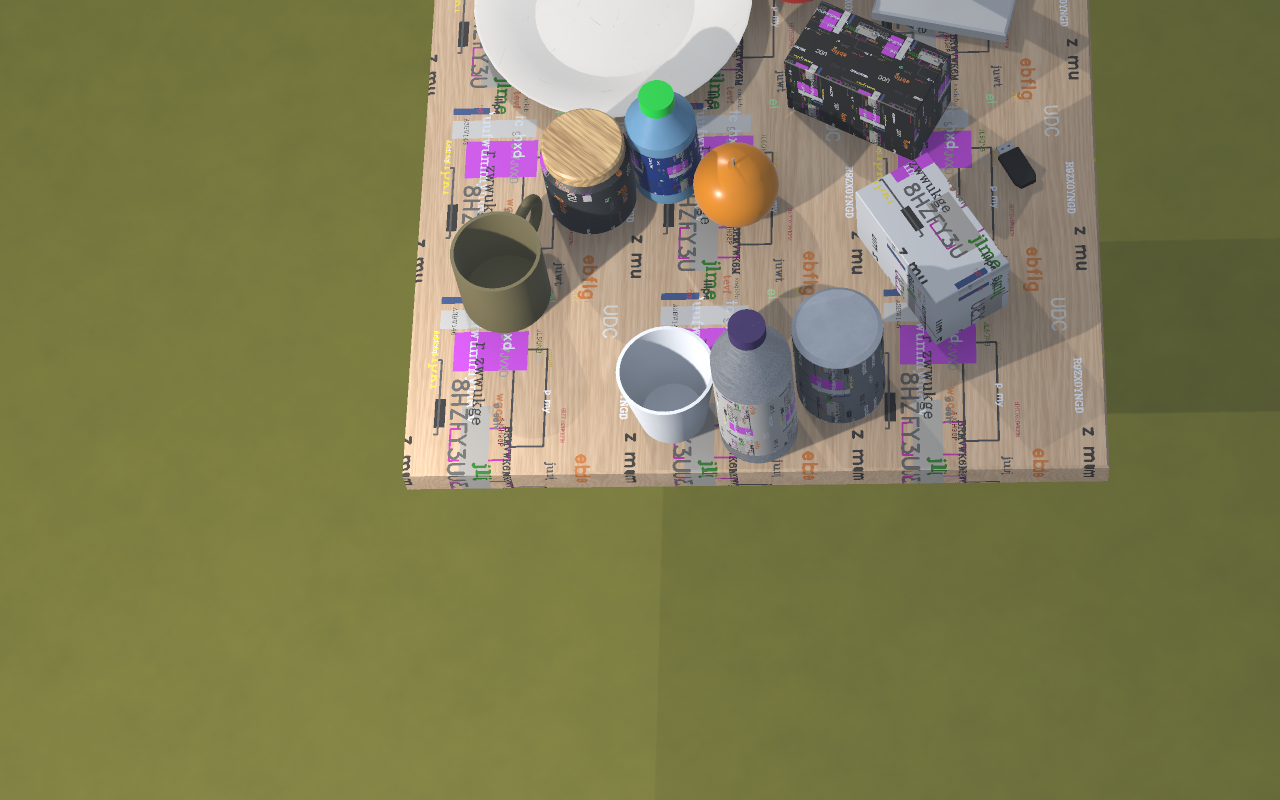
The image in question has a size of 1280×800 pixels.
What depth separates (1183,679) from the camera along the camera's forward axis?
3210mm

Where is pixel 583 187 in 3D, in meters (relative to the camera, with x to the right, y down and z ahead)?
(-0.048, -0.179, 2.593)

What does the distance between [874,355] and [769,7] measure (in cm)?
42.3

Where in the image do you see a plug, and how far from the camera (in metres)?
(1016, 165), 2.647 metres

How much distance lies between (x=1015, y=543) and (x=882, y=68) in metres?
0.82

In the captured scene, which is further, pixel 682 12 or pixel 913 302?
pixel 682 12

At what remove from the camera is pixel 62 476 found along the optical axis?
3432 millimetres

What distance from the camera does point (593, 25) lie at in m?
2.75

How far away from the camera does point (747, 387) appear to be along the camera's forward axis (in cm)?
243.4

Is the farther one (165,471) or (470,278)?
(165,471)

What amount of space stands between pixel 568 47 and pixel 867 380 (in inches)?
18.04

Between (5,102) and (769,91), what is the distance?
1.29 m

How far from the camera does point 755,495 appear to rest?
3.35 m

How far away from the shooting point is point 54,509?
341.4 cm

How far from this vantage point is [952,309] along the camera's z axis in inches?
100.21

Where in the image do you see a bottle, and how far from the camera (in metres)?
(663,143), 2.586 metres

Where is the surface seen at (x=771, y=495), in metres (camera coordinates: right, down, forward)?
(0.143, 0.104, 3.345)

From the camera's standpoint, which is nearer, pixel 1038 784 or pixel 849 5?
pixel 849 5

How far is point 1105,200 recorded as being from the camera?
347.0cm
